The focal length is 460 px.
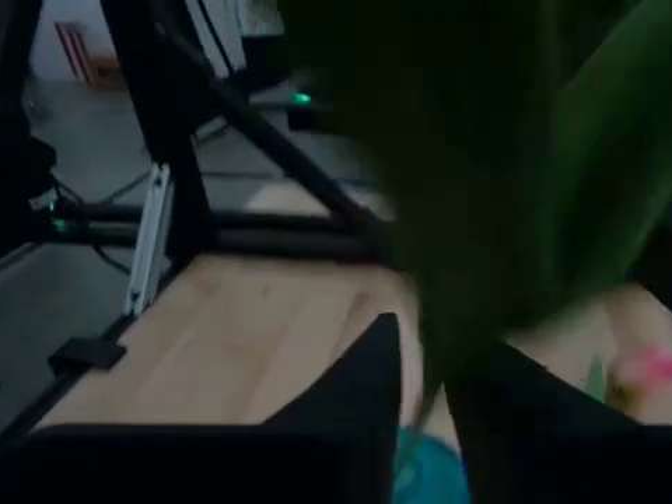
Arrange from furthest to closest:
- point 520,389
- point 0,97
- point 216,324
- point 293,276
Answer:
point 0,97 → point 293,276 → point 216,324 → point 520,389

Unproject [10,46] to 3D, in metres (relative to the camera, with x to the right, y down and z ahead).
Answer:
(-0.419, -0.266, 0.634)

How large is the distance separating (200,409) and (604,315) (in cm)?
33.8

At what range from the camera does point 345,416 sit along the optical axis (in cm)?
6.0

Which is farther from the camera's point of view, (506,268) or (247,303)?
(247,303)

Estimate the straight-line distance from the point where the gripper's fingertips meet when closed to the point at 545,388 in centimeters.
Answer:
4.3

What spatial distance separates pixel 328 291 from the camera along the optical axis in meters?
0.45

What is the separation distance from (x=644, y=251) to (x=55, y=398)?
16.28 inches

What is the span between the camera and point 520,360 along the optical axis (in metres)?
0.08

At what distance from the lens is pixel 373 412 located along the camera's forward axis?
6.1 centimetres

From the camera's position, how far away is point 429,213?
0.07 metres

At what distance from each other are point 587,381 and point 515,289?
300 millimetres

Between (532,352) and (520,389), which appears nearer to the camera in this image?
(520,389)

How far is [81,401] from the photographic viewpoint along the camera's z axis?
36.9 centimetres

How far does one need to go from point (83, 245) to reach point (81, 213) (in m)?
0.04

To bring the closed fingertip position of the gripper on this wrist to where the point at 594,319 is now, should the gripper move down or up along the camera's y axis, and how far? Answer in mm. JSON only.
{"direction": "down", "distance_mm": 39}

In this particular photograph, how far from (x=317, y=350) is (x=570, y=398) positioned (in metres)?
0.33

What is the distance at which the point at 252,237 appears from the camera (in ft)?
1.72

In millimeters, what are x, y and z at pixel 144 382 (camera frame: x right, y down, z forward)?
(-151, 104, 378)

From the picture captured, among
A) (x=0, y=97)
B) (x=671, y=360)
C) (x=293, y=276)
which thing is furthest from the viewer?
(x=0, y=97)

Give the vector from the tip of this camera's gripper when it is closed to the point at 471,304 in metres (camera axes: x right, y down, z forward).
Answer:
(0.003, -0.010, -0.026)

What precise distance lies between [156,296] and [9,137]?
0.875 feet

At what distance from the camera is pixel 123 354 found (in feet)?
1.34

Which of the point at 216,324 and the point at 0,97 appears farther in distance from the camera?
the point at 0,97

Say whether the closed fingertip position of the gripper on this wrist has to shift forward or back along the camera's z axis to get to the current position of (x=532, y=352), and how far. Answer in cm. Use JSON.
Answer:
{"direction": "forward", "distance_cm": 24.3}

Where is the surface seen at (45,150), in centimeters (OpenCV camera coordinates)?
(-35.3, -12.4, 59.4)

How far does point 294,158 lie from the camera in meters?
0.44
